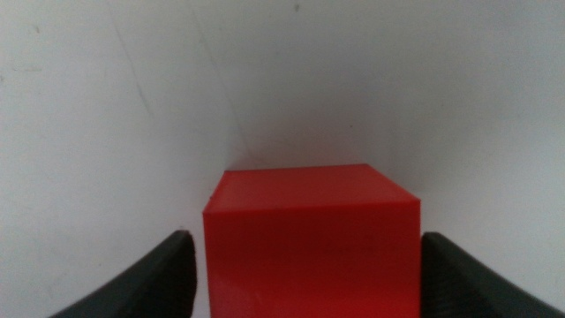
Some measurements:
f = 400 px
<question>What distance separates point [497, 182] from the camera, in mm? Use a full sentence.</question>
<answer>The depth of point [497, 182] is 147 mm.</answer>
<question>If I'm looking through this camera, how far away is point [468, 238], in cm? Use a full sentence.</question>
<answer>From the lens, point [468, 238] is about 14.9 cm away.</answer>
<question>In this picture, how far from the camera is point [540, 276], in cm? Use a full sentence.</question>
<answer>The distance from the camera to point [540, 276] is 15.4 cm.</answer>
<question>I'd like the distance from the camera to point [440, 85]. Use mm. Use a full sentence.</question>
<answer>The camera is separated from point [440, 85] by 139 mm.</answer>
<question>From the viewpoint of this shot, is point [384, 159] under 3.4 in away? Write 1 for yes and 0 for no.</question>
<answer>0</answer>
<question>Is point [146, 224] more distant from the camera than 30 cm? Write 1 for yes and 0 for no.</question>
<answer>0</answer>
